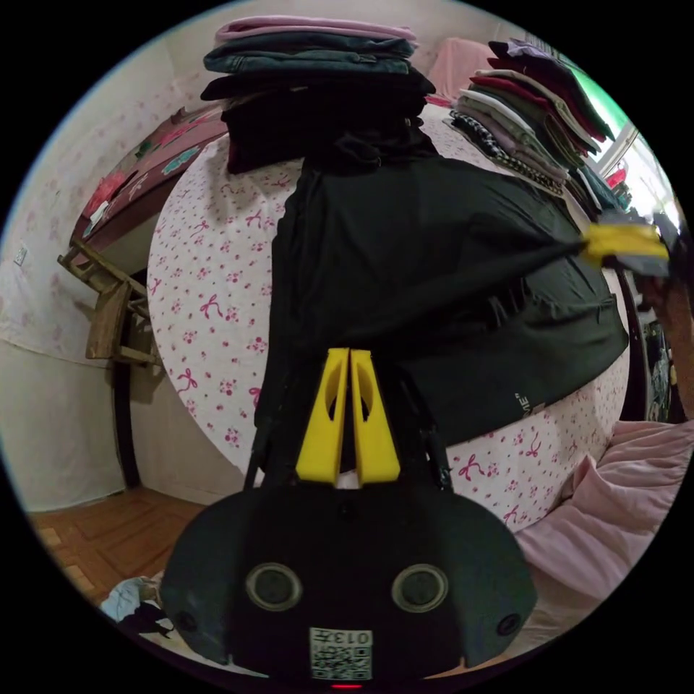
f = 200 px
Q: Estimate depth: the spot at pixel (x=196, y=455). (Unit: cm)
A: 96.0 cm
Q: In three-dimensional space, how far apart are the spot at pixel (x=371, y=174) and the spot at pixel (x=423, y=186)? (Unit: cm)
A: 8.9 cm
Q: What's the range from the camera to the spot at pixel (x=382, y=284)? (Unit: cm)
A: 21.6 cm
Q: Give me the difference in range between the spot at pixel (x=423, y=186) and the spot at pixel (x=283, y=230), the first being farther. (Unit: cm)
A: 3.8 cm
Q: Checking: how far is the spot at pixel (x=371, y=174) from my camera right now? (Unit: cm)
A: 25.8 cm
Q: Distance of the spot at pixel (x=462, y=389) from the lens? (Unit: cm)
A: 19.2 cm
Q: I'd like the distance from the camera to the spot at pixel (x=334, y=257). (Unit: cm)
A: 22.2 cm
